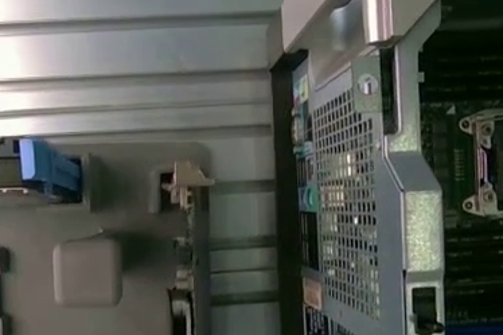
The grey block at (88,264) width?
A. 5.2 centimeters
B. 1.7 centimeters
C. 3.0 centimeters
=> C. 3.0 centimeters
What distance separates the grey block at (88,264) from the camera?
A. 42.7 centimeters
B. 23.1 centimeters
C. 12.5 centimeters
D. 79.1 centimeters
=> B. 23.1 centimeters
